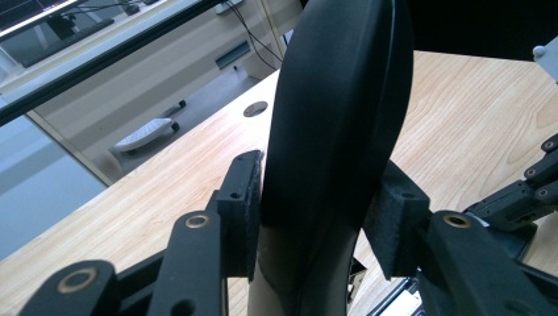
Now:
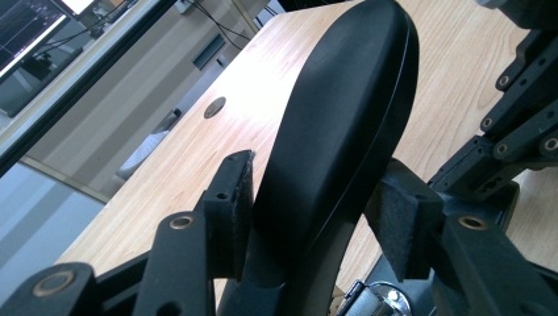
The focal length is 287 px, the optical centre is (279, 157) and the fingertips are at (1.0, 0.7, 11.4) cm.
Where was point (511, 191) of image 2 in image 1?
[531, 230]
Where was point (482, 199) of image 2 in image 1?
[512, 229]
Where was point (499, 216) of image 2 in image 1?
[523, 245]
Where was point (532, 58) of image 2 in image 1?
out of view
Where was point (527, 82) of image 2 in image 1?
out of view
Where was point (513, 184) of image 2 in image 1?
[534, 226]
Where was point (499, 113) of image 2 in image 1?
[543, 167]
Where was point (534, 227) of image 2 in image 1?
[547, 259]
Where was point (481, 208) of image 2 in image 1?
[508, 237]
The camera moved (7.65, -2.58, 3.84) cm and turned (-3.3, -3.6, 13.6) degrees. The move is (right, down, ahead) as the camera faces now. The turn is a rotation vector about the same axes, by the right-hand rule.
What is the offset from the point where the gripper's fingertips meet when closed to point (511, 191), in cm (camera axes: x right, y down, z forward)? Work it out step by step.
In image 1: (531, 230)
Lens distortion: small
With the camera's turn undone = (531, 230) rotated by (3.3, 3.6, -13.6) degrees = (572, 150)
Disparity in x = 572 - 511 = 61 px
Pixels from centre = 572 - 279 = 293 px
Depth = (focal length * move right - pixels from centre * move ahead) / disparity = (287 * 7.65 - 293 * 3.84) / 61 = (2195.55 - 1125.12) / 61 = 1070.43 / 61 = 17.5 cm
Right of the camera: about 14.3 cm
Down from the camera: about 2.1 cm
From the fingertips = (right, down, depth) - fingertips = (14.3, 2.1, 17.5) - (1.0, 0.7, 11.4) = (13.3, 1.4, 6.1) cm
If I closed now, would that point be between the fingertips? no
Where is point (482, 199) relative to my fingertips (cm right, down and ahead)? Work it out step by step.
In image 1: (512, 229)
Lens distortion: small
With the camera's turn undone = (512, 229) rotated by (3.3, 3.6, -13.6) degrees = (551, 154)
Disparity in x = 551 - 482 = 69 px
Pixels from centre = 551 - 279 = 272 px
Depth = (focal length * move right - pixels from centre * move ahead) / disparity = (287 * 7.65 - 272 * 3.84) / 69 = (2195.55 - 1044.48) / 69 = 1151.07 / 69 = 16.7 cm
Right of the camera = (x - centre x) * depth / focal length = (482 - 279) * 16.7 / 287 = 11.8 cm
Down from the camera = (y - centre y) * depth / focal length = (199 - 157) * 16.7 / 287 = 2.4 cm
From the fingertips = (right, down, depth) - fingertips = (11.8, 2.4, 16.7) - (1.0, 0.7, 11.4) = (10.8, 1.7, 5.3) cm
If I closed now, would that point be between the fingertips? no
